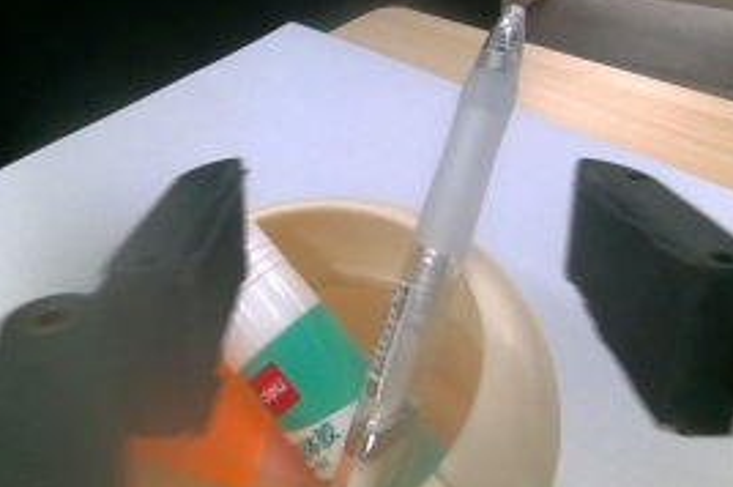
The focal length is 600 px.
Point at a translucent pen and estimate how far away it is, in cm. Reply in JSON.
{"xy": [367, 450], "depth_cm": 11.7}
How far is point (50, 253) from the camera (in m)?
0.306
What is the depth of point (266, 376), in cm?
12.9
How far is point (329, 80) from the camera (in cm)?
40.0
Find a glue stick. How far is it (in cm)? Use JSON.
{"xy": [291, 354], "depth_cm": 12.8}
